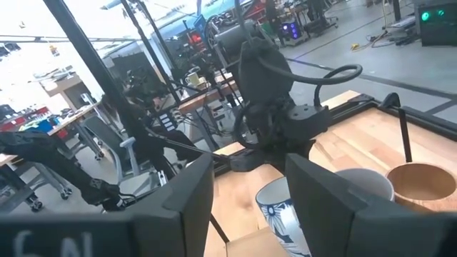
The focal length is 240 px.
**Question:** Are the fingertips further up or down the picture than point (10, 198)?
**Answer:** up

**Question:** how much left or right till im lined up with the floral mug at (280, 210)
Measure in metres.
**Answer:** right by 0.06 meters

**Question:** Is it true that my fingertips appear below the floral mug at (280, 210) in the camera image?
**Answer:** no

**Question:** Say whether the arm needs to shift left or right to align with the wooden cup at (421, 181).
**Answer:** right

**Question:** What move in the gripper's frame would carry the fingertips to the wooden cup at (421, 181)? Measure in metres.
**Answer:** right by 0.31 meters, down by 0.16 meters, forward by 0.23 meters

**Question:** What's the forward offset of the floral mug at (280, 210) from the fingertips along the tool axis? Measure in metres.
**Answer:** roughly 0.16 meters

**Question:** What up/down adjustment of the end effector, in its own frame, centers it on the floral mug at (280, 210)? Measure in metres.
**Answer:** down by 0.16 meters

